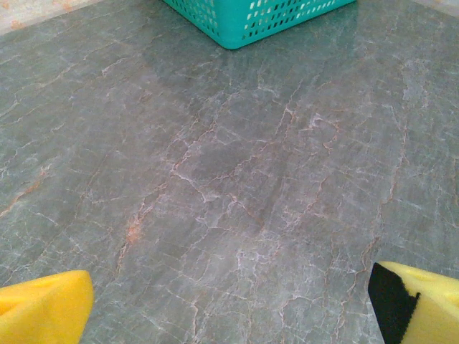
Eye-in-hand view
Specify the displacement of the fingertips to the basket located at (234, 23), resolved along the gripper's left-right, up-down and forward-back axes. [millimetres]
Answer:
4 mm right, then 86 mm up, then 296 mm forward
